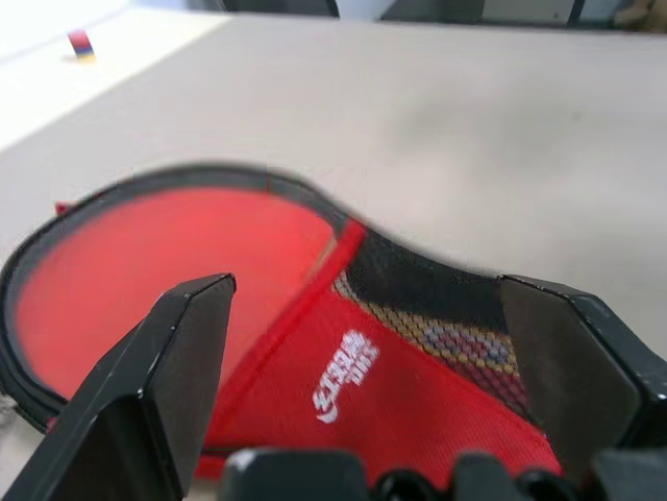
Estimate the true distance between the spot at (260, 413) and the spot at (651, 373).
approximately 0.119 m
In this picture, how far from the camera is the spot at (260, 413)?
approximately 0.146 m
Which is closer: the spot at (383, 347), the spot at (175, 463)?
the spot at (175, 463)
